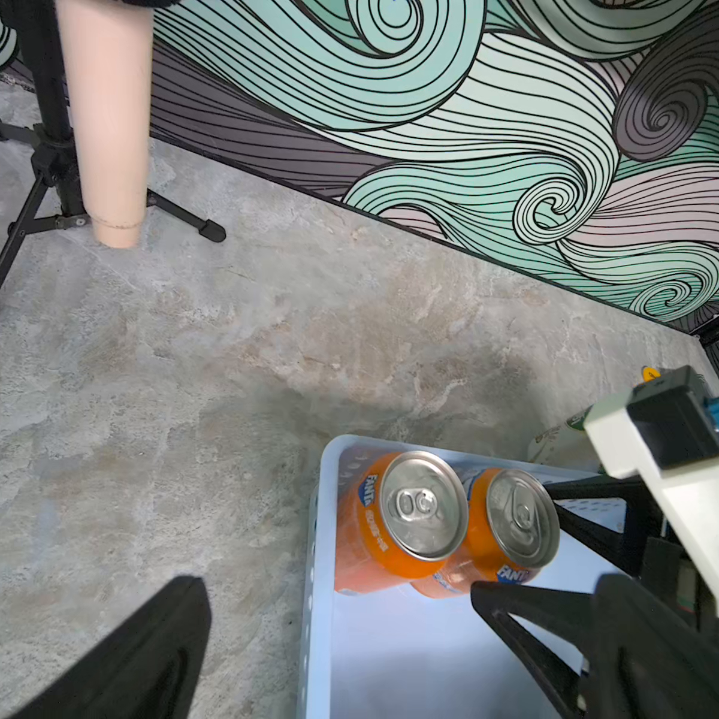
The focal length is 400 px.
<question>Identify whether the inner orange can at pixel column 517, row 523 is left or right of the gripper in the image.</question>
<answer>Right</answer>
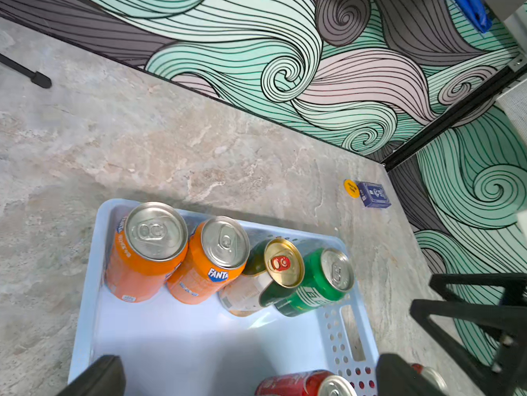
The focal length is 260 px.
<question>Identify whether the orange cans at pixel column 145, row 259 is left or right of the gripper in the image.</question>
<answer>Left</answer>
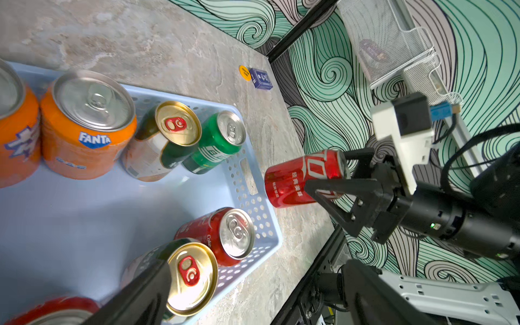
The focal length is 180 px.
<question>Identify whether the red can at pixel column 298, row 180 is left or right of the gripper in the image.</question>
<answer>Right</answer>
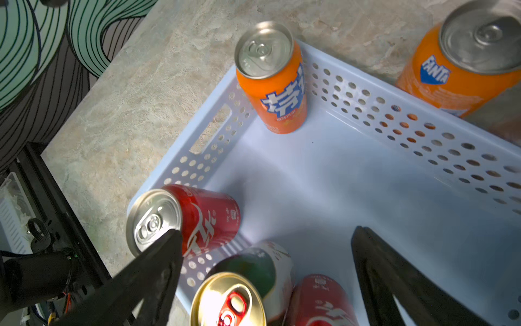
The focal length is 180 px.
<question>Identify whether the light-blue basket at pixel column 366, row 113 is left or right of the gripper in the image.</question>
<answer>Right</answer>
